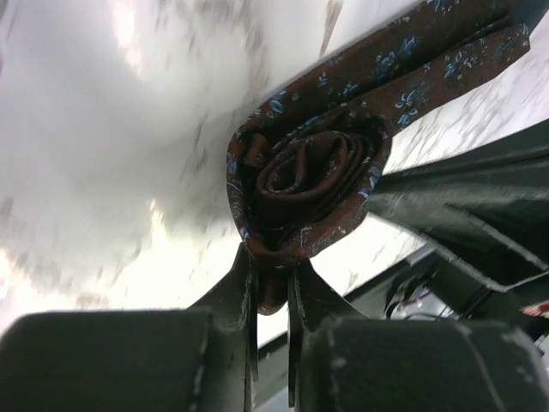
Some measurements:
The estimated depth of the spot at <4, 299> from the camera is 11.6 cm.
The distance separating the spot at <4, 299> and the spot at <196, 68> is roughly 10.4 cm.
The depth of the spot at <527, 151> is 12.2 cm.
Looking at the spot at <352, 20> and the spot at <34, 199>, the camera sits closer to the spot at <34, 199>.
